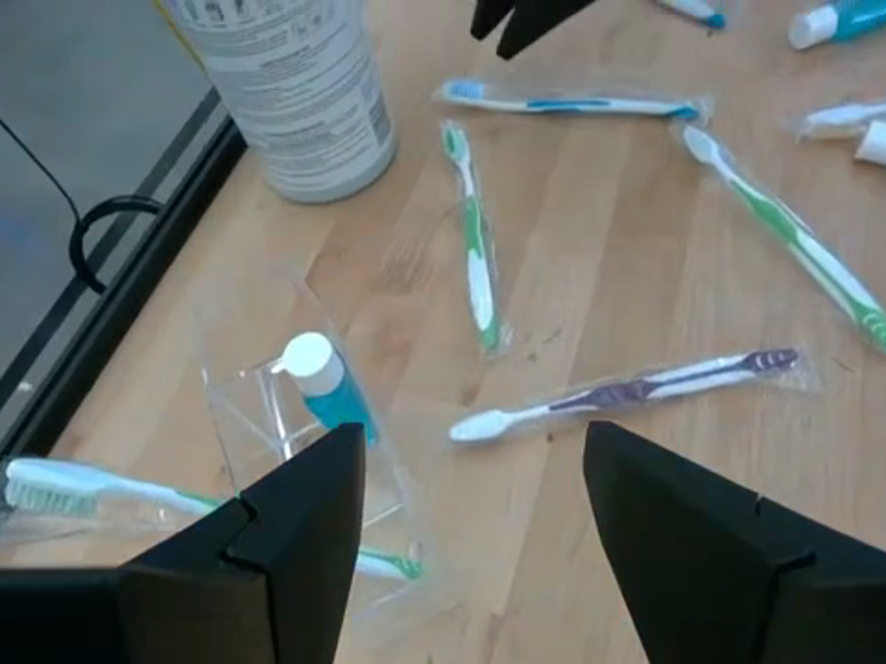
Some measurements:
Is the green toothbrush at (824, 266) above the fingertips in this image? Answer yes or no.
Yes.
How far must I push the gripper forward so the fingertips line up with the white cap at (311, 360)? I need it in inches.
5.7 in.
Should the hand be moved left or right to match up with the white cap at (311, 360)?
Left.
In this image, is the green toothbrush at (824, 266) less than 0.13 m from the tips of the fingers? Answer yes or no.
No.
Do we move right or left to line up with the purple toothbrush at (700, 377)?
Right.
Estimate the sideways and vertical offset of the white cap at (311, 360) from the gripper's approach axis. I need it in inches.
Left: 2.2 in, down: 1.7 in.
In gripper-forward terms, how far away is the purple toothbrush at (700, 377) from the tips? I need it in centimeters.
18.9 cm.
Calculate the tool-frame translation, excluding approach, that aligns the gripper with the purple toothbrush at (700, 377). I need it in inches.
Right: 5.4 in, down: 2.8 in.
